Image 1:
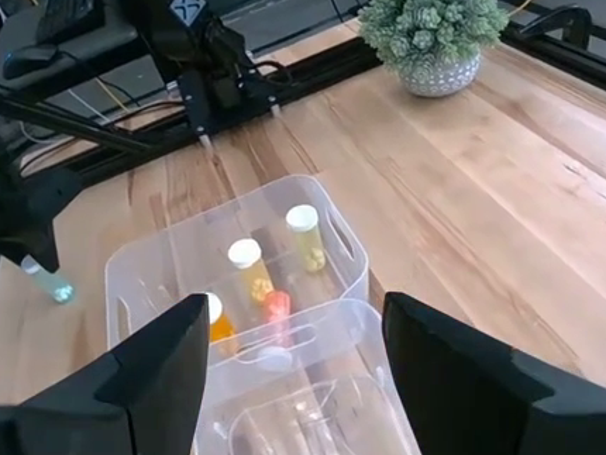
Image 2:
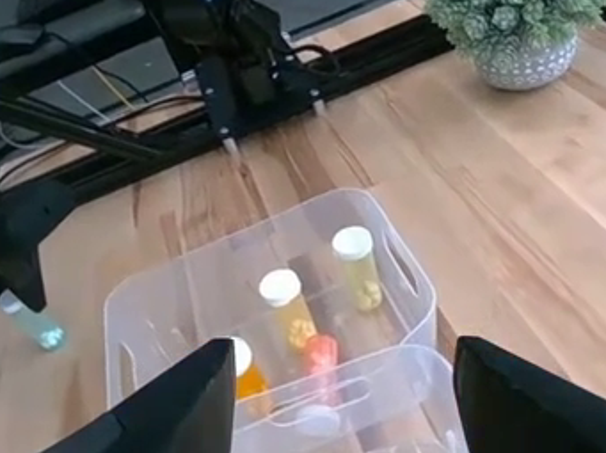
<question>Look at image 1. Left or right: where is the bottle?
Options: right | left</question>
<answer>left</answer>
